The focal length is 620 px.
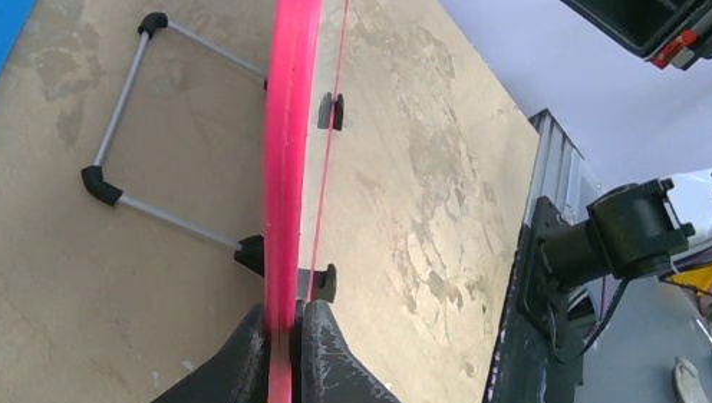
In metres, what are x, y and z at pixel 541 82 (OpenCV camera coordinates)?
(0.259, -0.167, 0.881)

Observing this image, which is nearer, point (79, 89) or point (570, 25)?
point (79, 89)

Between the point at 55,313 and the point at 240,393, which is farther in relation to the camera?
the point at 55,313

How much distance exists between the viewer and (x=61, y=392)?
0.28m

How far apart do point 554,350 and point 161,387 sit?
0.43m

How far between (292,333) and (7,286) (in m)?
0.21

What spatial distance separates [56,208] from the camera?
12.41 inches

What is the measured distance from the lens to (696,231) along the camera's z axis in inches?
22.62

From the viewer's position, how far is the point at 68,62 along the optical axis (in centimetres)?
35.7

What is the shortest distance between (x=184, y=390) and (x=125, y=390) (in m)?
0.24

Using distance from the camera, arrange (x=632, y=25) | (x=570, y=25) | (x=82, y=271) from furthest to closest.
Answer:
(x=570, y=25) > (x=82, y=271) > (x=632, y=25)

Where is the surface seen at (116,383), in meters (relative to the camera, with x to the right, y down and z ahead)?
(-0.120, 0.091, 0.300)

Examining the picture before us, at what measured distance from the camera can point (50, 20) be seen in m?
0.36

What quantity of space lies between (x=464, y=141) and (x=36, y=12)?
0.46m

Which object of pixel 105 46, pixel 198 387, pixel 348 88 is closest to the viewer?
pixel 198 387

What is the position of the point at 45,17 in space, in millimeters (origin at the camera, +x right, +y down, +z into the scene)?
(-185, -109, 358)

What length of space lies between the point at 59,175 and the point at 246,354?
260mm

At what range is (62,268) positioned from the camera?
304mm

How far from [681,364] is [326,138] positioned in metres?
0.63

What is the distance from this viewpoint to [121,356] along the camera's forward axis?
308 mm

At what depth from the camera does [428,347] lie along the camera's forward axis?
49.5 cm

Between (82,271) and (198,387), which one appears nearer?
(198,387)

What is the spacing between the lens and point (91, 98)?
1.175 feet
